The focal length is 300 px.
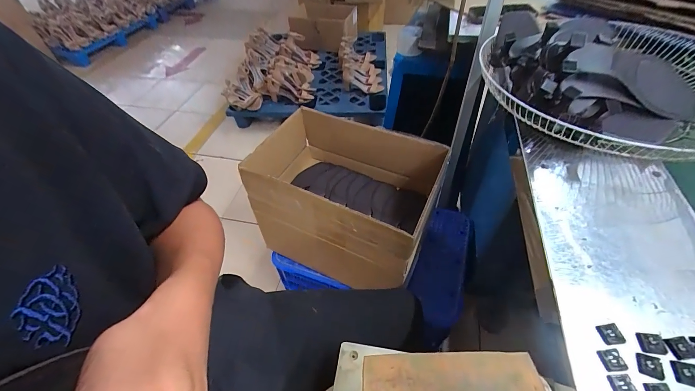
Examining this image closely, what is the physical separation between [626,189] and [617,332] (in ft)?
0.78

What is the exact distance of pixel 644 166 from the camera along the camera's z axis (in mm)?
459

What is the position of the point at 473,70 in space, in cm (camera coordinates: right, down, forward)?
(32.5, -32.2, 77.3)

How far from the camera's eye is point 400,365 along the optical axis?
0.876ft

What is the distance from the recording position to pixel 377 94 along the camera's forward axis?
1.99 meters

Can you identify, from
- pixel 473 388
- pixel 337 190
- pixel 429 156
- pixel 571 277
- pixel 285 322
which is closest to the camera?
pixel 473 388

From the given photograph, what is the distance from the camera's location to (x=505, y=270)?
3.044ft

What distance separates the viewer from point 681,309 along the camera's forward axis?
31.7 centimetres

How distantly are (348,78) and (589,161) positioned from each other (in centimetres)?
194.4

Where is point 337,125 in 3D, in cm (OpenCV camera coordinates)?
(-3.1, -20.7, 88.4)

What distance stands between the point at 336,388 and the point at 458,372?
200mm

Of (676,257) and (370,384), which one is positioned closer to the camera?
(370,384)

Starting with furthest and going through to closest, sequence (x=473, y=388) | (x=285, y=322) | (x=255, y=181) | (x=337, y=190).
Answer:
(x=337, y=190) → (x=255, y=181) → (x=285, y=322) → (x=473, y=388)

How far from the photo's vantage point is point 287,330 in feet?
1.61

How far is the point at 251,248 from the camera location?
1512mm

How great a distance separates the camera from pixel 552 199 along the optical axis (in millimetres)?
428

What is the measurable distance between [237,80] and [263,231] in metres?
1.71

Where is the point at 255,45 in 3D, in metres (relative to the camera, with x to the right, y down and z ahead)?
(-0.760, -1.245, 2.479)

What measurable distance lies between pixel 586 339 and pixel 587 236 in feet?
0.46

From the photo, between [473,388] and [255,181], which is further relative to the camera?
[255,181]

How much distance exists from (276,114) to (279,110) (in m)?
0.04

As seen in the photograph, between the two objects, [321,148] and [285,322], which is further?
[321,148]

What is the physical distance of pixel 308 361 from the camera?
0.49 metres
